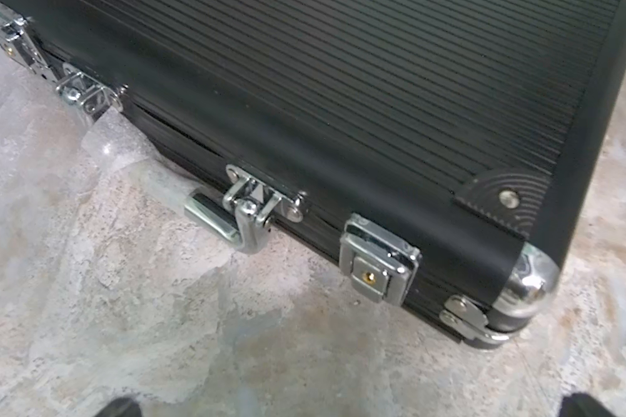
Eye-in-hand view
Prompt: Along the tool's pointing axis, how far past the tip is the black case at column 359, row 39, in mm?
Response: 117 millimetres.

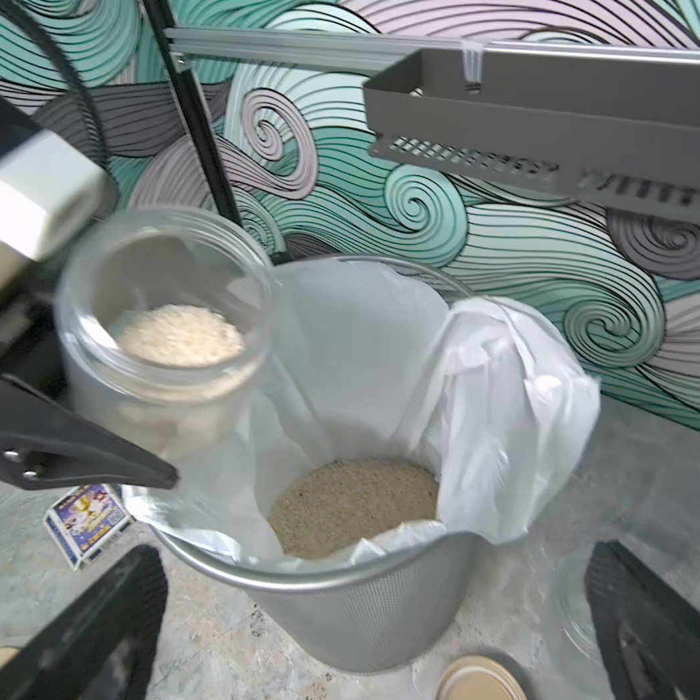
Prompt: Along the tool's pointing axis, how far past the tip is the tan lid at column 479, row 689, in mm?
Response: 157 millimetres.

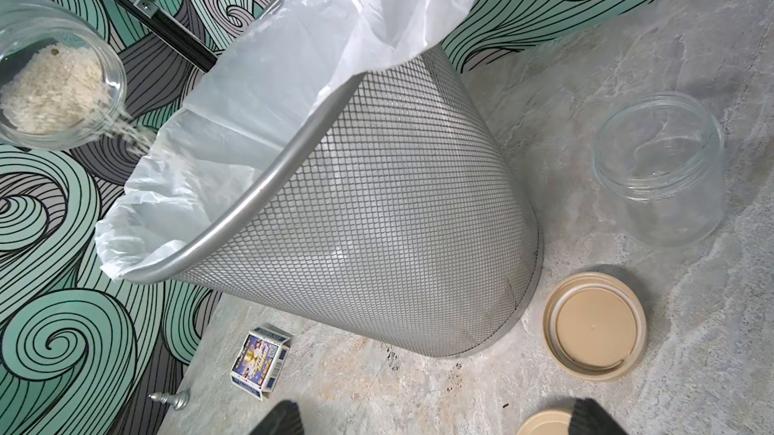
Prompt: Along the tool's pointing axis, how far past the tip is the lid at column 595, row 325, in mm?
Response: 179 millimetres.

